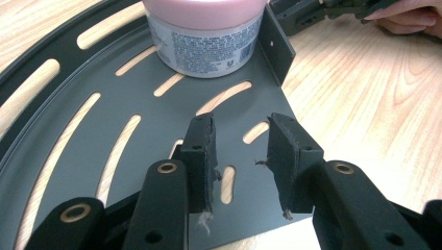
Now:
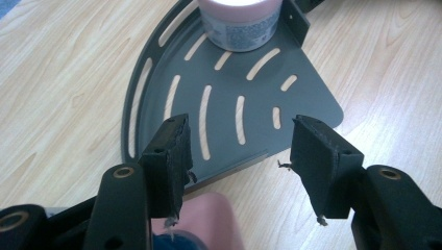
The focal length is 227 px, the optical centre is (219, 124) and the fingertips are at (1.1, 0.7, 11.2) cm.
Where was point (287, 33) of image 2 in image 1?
[264, 64]
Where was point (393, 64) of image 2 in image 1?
[403, 130]
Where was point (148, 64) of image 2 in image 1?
[51, 67]
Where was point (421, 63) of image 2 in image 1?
[440, 135]
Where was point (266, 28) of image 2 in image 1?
[233, 49]
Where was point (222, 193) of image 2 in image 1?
out of view
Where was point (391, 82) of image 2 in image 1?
[401, 155]
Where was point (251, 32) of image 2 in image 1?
[210, 50]
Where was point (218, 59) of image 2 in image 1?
[162, 83]
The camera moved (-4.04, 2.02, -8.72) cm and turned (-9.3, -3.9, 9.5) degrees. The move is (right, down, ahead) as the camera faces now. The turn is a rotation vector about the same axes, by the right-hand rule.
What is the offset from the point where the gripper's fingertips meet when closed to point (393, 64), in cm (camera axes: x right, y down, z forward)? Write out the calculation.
In image 1: (403, 130)
Lens distortion: small
Corrected for the turn = (403, 130) rotated by (9.3, 3.9, -9.5) degrees = (430, 58)
Shift in x = 430 − 393 = 37 px
Pixels from centre = 430 − 219 = 211 px
Depth = (focal length × move right − pixels from centre × move ahead) ÷ shift = (227 × (-4.04) − 211 × (-8.72)) ÷ 37 = (-917.08 − (-1839.92)) ÷ 37 = 922.84 ÷ 37 = 24.9 cm
Right of the camera ≈ 19.3 cm
Down from the camera ≈ -6.8 cm
Offset = (right, down, depth) − fingertips = (19.3, -6.8, 24.9) − (1.1, 0.7, 11.2) = (18.2, -7.5, 13.7) cm
Between the fingers? no
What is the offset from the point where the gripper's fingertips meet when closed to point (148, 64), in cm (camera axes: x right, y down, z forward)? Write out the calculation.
In image 1: (51, 67)
Lens distortion: small
Corrected for the turn = (51, 67) rotated by (9.3, 3.9, -9.5) degrees = (57, 58)
Shift in x = 57 − 148 = -91 px
Pixels from centre = 57 − 219 = -162 px
Depth = (focal length × move right − pixels from centre × move ahead) ÷ shift = (227 × (-4.04) − (-162) × (-8.72)) ÷ (-91) = (-917.08 − 1412.64) ÷ (-91) = -2329.72 ÷ (-91) = 25.6 cm
Right of the camera ≈ -8.1 cm
Down from the camera ≈ -6.9 cm
Offset = (right, down, depth) − fingertips = (-8.1, -6.9, 25.6) − (1.1, 0.7, 11.2) = (-9.2, -7.6, 14.4) cm
Between the fingers? no
